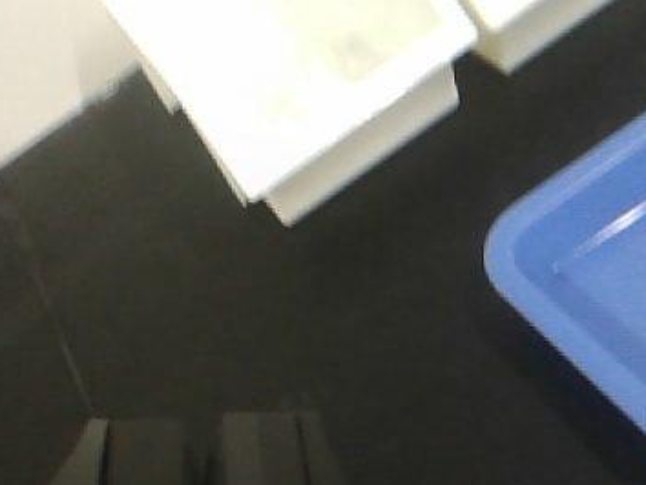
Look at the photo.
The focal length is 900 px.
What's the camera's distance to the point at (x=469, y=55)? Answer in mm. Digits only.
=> 578
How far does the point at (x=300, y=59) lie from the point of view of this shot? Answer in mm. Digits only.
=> 587
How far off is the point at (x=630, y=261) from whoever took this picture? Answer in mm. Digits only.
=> 449
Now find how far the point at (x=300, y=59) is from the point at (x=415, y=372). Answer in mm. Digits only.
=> 237
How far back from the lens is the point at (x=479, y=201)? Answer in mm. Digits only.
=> 504
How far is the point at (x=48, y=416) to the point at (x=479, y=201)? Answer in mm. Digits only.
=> 273
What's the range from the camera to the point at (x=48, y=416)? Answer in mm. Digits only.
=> 511
